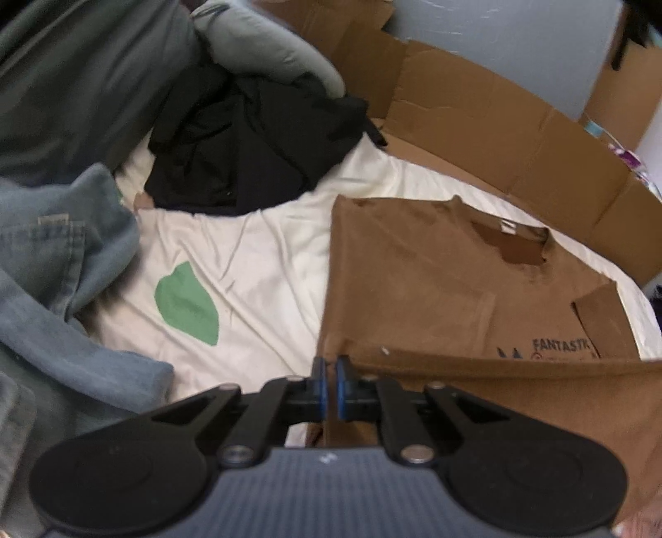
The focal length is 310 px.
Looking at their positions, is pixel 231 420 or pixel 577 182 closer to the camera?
pixel 231 420

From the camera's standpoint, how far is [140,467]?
0.048 metres

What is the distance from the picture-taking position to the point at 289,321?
0.832 feet

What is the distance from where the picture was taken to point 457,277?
32.3 cm

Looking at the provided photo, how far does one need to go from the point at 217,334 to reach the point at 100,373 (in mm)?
99

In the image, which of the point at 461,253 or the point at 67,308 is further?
the point at 461,253

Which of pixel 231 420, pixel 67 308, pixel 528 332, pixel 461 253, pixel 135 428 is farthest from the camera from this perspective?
pixel 461 253

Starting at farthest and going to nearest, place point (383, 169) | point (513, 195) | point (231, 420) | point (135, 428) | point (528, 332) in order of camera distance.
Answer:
point (513, 195)
point (383, 169)
point (528, 332)
point (231, 420)
point (135, 428)

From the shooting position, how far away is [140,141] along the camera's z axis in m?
0.316

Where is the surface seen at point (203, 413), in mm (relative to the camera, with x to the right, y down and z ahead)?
(-35, 34, 76)

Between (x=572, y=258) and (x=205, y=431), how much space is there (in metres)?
0.567

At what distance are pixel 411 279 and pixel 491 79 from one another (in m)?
0.446

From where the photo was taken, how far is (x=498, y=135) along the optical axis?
48.1 centimetres

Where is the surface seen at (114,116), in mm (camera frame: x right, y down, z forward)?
(-257, -208, 256)

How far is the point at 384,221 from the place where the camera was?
13.31 inches

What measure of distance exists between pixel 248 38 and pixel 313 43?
0.846 feet

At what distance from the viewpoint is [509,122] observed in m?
0.452

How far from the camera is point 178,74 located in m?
0.295

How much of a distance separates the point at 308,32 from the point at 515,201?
0.549 metres

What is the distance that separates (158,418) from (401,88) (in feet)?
2.110

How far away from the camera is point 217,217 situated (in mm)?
293

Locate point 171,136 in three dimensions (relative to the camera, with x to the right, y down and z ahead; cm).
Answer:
(-18.5, -18.1, 29.4)

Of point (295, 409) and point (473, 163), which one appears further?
point (473, 163)
